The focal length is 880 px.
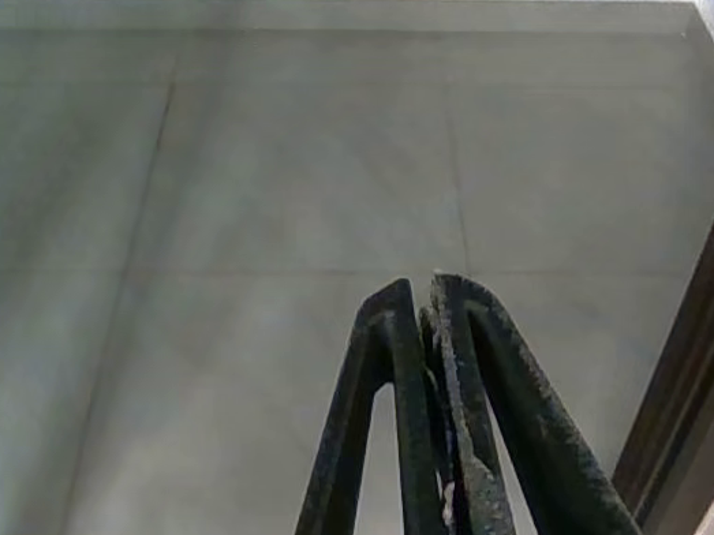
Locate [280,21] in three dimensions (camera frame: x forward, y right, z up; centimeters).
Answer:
(197.8, -16.9, 54.0)

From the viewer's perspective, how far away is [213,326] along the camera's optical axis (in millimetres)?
1386

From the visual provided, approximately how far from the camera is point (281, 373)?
52.18 inches

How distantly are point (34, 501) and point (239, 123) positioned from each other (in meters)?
0.859

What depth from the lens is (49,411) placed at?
1269 millimetres

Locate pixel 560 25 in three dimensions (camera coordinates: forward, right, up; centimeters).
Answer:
(197.9, 44.9, 53.2)

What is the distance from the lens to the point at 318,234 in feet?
5.051

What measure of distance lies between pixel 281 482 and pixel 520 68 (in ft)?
3.577

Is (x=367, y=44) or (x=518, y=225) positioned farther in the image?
(x=367, y=44)

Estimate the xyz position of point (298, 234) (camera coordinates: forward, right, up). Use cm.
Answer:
(153.9, -10.2, 5.6)

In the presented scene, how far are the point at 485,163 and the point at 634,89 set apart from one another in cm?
40.5

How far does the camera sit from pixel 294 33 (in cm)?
196.2

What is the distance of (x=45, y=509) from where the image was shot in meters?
1.156

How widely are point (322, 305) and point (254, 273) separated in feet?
0.442

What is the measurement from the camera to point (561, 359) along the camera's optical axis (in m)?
1.339

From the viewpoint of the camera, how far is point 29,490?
1179 millimetres

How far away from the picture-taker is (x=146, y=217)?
1.560m

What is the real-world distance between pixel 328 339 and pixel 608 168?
0.661m

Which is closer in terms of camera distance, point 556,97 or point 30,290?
point 30,290

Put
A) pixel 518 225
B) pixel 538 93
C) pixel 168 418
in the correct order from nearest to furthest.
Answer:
1. pixel 168 418
2. pixel 518 225
3. pixel 538 93

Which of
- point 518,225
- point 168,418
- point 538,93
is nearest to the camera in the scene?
point 168,418

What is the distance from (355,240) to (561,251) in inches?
13.90
